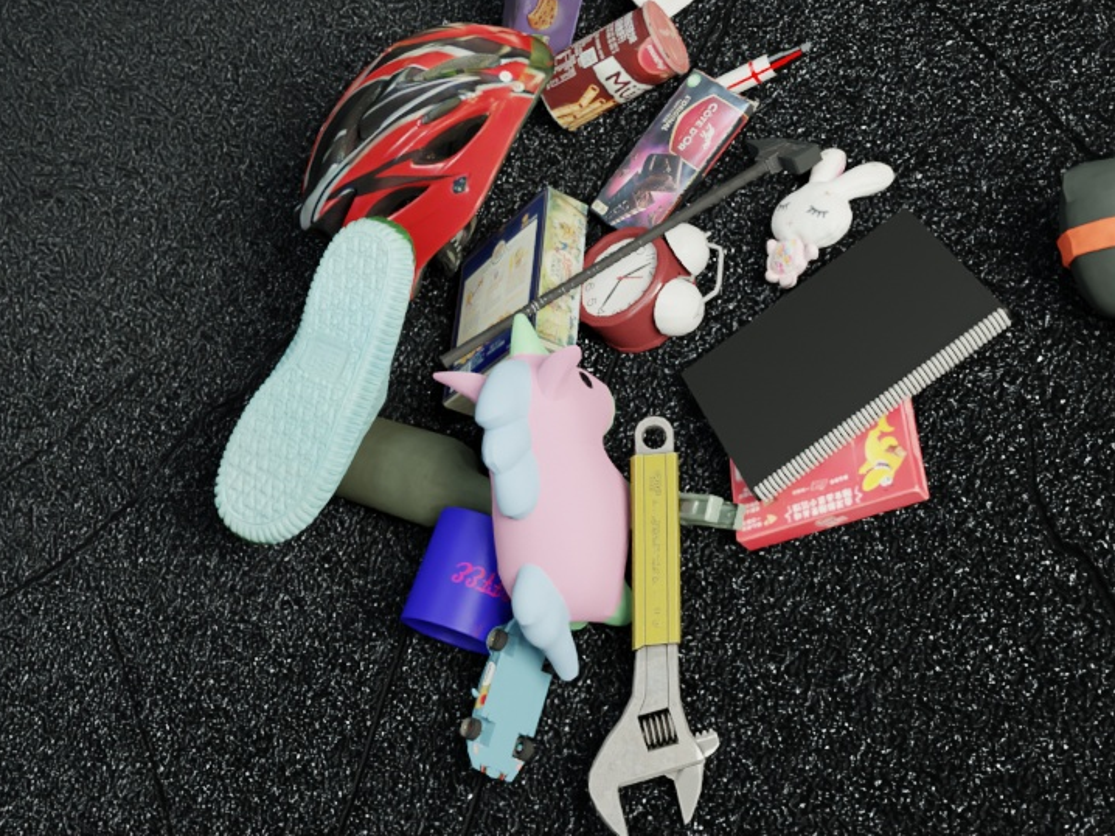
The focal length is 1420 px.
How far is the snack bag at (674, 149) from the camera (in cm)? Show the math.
Edges: (726, 87), (616, 228)
Physical size ≈ 15.0 cm
Size in pixels = √((726 − 616)² + (228 − 87)²) = 179 px
Depth = focal length × physical size ÷ size in pixels = 1420 × 15.0 ÷ 179 = 119.0 cm
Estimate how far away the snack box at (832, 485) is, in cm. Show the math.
Edges: (735, 503), (920, 448)
Physical size ≈ 13.2 cm
Size in pixels = √((920 − 735)² + (503 − 448)²) = 193 px
Depth = focal length × physical size ÷ size in pixels = 1420 × 13.2 ÷ 193 = 97.1 cm
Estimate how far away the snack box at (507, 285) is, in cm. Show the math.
Edges: (578, 201), (445, 406)
Physical size ≈ 19.9 cm
Size in pixels = √((578 − 445)² + (406 − 201)²) = 244 px
Depth = focal length × physical size ÷ size in pixels = 1420 × 19.9 ÷ 244 = 115.8 cm
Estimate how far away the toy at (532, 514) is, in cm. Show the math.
Edges: (470, 371), (569, 680)
Physical size ≈ 22.4 cm
Size in pixels = √((569 − 470)² + (680 − 371)²) = 324 px
Depth = focal length × physical size ÷ size in pixels = 1420 × 22.4 ÷ 324 = 98.2 cm
